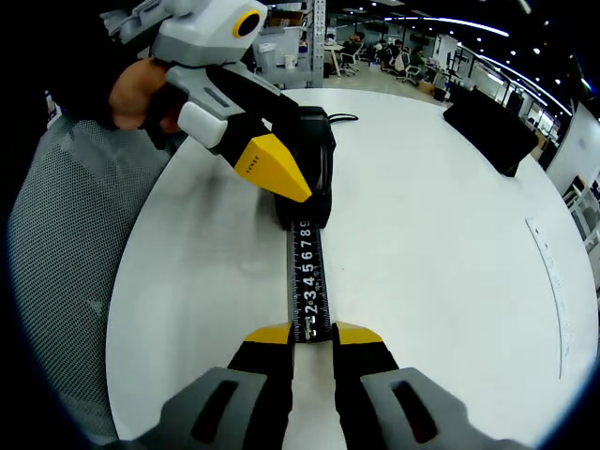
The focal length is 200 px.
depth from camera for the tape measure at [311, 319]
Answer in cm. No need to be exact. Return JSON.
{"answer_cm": 11}
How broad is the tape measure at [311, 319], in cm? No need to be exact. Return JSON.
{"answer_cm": 2}
